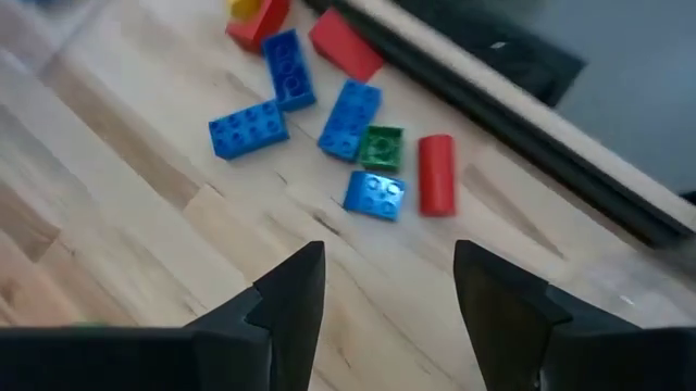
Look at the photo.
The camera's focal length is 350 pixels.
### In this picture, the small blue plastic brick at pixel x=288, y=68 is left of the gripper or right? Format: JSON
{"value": "left"}

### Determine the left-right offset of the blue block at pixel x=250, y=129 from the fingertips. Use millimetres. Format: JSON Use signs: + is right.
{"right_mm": -98}

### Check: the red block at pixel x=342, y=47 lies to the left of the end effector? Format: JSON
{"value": true}

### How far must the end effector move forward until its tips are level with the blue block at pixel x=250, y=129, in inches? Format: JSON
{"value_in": 8.1}

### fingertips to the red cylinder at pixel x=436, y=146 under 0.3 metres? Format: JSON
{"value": true}

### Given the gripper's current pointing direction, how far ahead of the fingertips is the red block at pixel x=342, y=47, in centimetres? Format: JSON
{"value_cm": 23.4}

